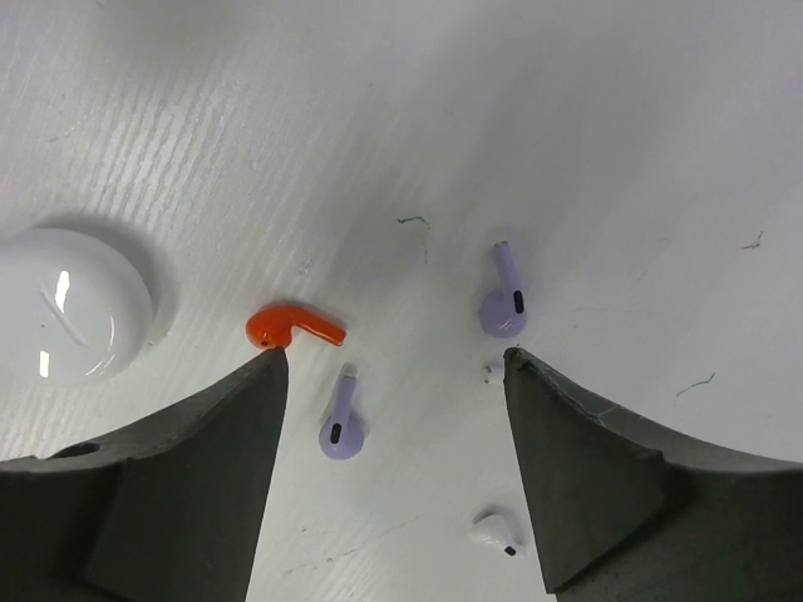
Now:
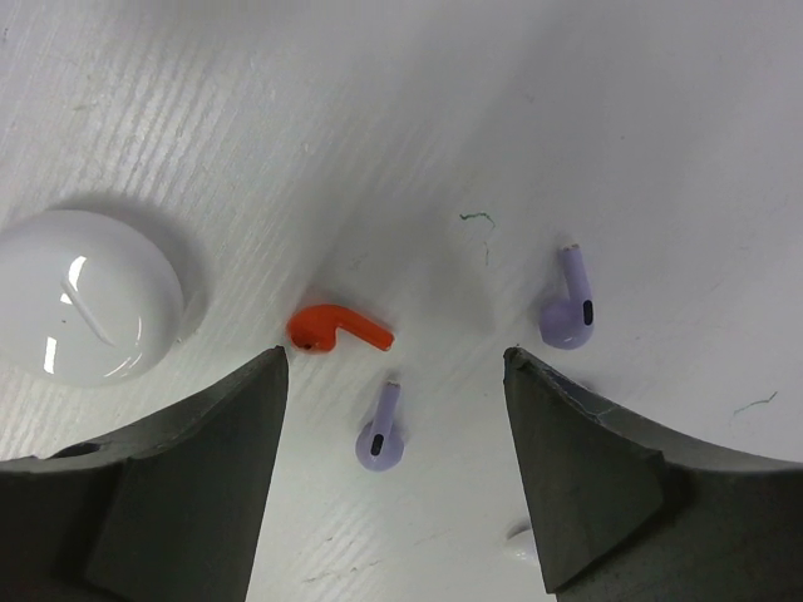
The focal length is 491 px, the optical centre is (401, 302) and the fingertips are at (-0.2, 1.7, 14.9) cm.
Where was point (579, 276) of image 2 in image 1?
[509, 269]
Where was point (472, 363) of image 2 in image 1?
[420, 354]
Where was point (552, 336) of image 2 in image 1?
[490, 325]
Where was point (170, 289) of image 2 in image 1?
[140, 296]
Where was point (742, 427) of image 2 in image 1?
[687, 407]
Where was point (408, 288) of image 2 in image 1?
[356, 287]
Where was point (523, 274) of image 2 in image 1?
[460, 269]
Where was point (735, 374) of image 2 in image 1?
[672, 357]
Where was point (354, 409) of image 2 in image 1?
[314, 401]
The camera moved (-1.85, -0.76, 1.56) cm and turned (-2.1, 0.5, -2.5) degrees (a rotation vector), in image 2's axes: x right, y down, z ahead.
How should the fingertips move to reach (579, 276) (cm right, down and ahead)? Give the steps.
Match in image 1: (509, 269)
Lens distortion: small
Without the rotation = (509, 269) rotated by (2.1, -0.5, 2.5) degrees = (507, 256)
Parallax in x = 507 - 579 = -72 px
Pixels from centre = 507 - 401 = 106 px
Depth = (focal length * move right - pixels from centre * move ahead) / parallax = (491 * (-1.85) - 106 * 1.56) / (-72) = (-908.35 - 165.36) / (-72) = -1073.71 / (-72) = 14.9 cm
Right of the camera = (x - centre x) * depth / focal length = (579 - 401) * 14.9 / 491 = 5.4 cm
Down from the camera = (y - centre y) * depth / focal length = (276 - 302) * 14.9 / 491 = -0.8 cm
Offset = (right, down, depth) - fingertips = (5.4, -0.8, 14.9) - (-0.2, 1.7, 14.9) = (5.6, -2.5, 0.0) cm
Between the fingers? no
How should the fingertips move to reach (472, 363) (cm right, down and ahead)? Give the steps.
Match in image 1: (420, 354)
Lens distortion: small
Without the rotation = (420, 354) rotated by (2.1, -0.5, 2.5) degrees = (414, 337)
Parallax in x = 414 - 472 = -58 px
Pixels from centre = 414 - 401 = 13 px
Depth = (focal length * move right - pixels from centre * move ahead) / parallax = (491 * (-1.85) - 13 * 1.56) / (-58) = (-908.35 - 20.28) / (-58) = -928.63 / (-58) = 16.0 cm
Right of the camera = (x - centre x) * depth / focal length = (472 - 401) * 16.0 / 491 = 2.3 cm
Down from the camera = (y - centre y) * depth / focal length = (363 - 302) * 16.0 / 491 = 2.0 cm
Offset = (right, down, depth) - fingertips = (2.3, 2.0, 16.0) - (-0.2, 1.7, 14.9) = (2.5, 0.3, 1.1) cm
Between the fingers? maybe
